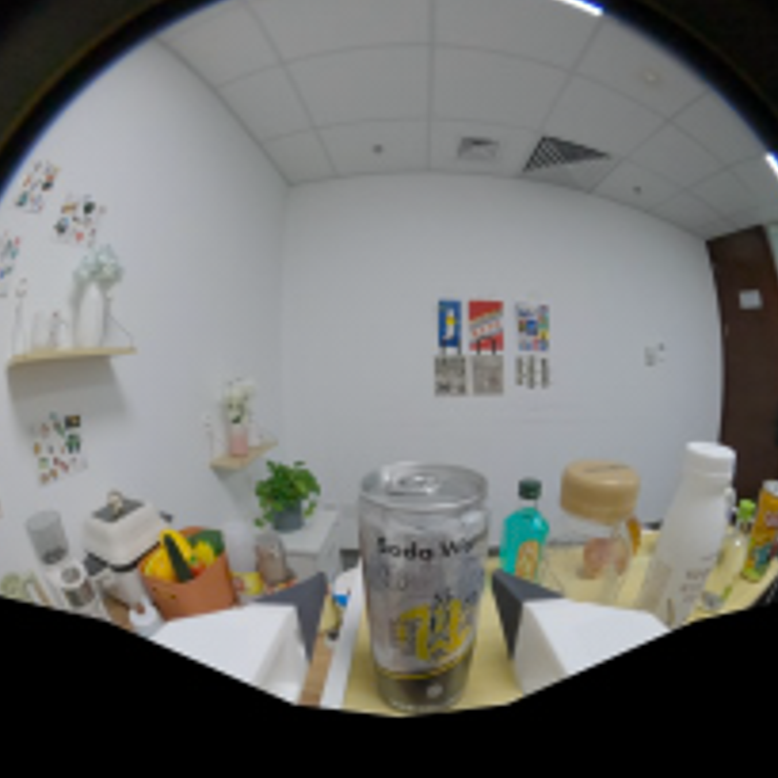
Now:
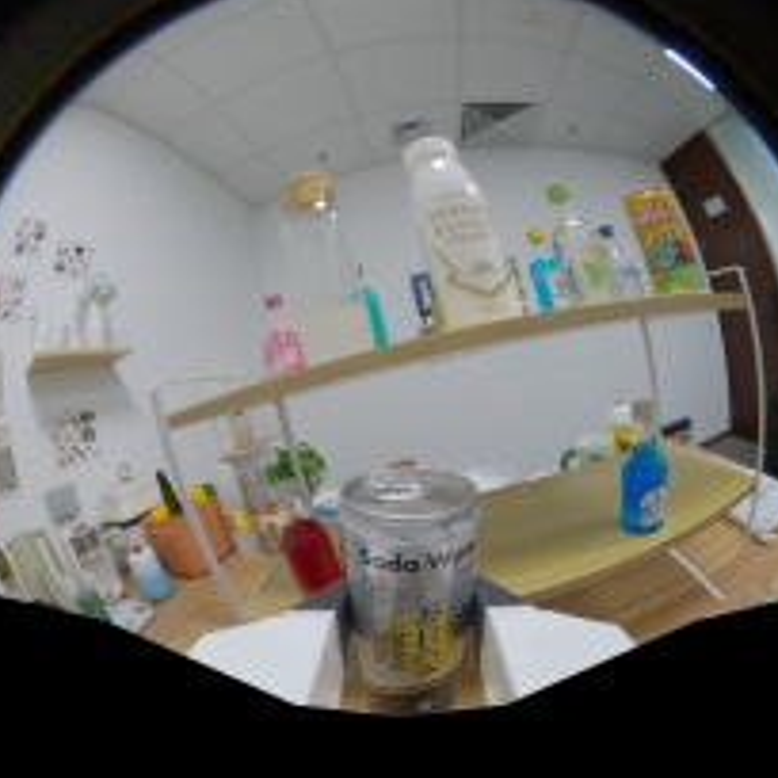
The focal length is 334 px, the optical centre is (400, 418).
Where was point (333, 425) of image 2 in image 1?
[328, 436]
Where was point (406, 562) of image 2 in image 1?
moved
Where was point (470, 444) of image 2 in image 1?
hidden
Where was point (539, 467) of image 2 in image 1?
hidden
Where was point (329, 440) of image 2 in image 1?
[320, 451]
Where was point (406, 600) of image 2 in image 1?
moved
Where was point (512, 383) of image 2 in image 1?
[517, 432]
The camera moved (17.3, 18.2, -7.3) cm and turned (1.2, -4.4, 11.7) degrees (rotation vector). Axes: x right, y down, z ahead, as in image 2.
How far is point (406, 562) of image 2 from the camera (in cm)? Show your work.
Same point in image 1: it moved, so can't triangulate
Depth by eye ≈ 9.6 cm
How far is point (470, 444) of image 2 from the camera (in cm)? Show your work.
Same point in image 1: hidden, so can't triangulate
Depth by eye ≈ 203.8 cm
